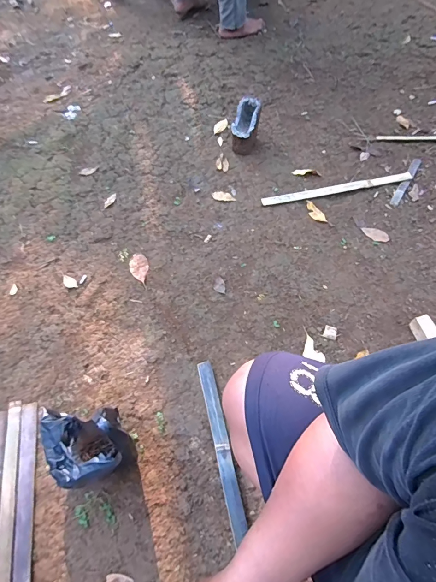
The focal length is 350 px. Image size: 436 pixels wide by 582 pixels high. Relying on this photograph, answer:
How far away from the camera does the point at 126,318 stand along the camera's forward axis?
95.4 centimetres

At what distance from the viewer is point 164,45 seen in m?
1.571

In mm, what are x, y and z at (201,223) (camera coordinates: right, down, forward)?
(-53, -214, 1102)

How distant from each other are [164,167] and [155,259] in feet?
1.275

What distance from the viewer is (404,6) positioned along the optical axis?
1.714 metres

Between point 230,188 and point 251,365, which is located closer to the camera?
point 251,365

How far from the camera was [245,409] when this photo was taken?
0.440 meters

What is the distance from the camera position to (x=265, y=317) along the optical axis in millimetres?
923

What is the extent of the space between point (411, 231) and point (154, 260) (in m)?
0.768

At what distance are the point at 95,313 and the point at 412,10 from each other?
6.721ft

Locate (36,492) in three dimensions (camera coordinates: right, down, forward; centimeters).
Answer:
(-39.7, 44.2, 76.2)

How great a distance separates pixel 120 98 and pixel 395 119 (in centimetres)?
105.9

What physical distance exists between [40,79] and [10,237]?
0.885m

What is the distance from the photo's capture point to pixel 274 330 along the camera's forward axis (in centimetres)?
90.9

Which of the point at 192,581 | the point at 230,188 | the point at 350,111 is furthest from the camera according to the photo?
the point at 350,111

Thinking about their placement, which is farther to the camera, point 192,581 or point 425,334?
point 425,334

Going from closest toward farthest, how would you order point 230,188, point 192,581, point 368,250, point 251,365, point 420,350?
point 420,350 < point 251,365 < point 192,581 < point 368,250 < point 230,188

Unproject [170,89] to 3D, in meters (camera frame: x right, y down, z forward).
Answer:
(-0.194, -0.819, 1.411)

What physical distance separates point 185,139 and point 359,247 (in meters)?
0.747

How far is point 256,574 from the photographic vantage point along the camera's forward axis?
351 millimetres

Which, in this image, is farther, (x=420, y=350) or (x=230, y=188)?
(x=230, y=188)

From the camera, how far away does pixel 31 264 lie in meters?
1.047

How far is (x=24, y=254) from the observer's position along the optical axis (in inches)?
41.93
